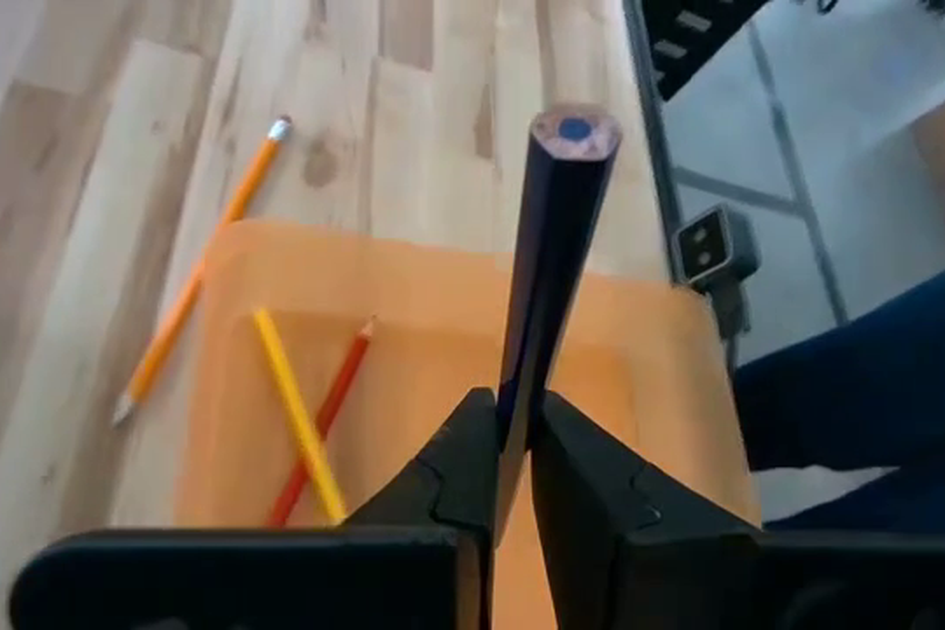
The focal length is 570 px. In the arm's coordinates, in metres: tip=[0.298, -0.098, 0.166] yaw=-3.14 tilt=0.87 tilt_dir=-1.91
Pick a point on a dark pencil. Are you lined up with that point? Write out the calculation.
Dark pencil: at (546, 263)
Where the gripper would land if lowered straight down: (350, 521)
Offset right in the picture ~ -0.019 m (measured parallel to the ground, though from here the point appears right of the landing spot)
Offset up in the picture ~ 0.004 m
Picture right, in the arm's axes = (cos(yaw), sin(yaw)) = (cos(-3.14), sin(-3.14)) = (-1.000, -0.002)
Picture up, in the arm's axes = (-sin(yaw), cos(yaw)) = (0.002, -1.000)
Move = offset right * picture right + offset up * picture up = -0.019 * (-1.000, -0.002) + 0.004 * (0.002, -1.000) = (0.019, -0.004) m
Target = tip + move = (0.298, -0.098) + (0.019, -0.004) = (0.317, -0.102) m
Length of the move = sqrt(0.019**2 + (-0.004)**2) = 0.019 m
Lined up (within 0.02 m)? 0.019 < 0.02, so yes
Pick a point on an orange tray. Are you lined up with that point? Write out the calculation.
Orange tray: at (643, 394)
Where the gripper would land if lowered straight down: (350, 521)
Offset right in the picture ~ 0.172 m
Offset up in the picture ~ 0.082 m
Picture right, in the arm's axes = (cos(yaw), sin(yaw)) = (cos(-3.14), sin(-3.14)) = (-1.000, -0.002)
Picture up, in the arm's axes = (-sin(yaw), cos(yaw)) = (0.002, -1.000)
Move = offset right * picture right + offset up * picture up = 0.172 * (-1.000, -0.002) + 0.082 * (0.002, -1.000) = (-0.172, -0.082) m
Target = tip + move = (0.298, -0.098) + (-0.172, -0.082) = (0.126, -0.180) m
Length of the move = sqrt((-0.172)**2 + (-0.082)**2) = 0.191 m
Lined up (within 0.02 m)? 0.191 >= 0.02, so no
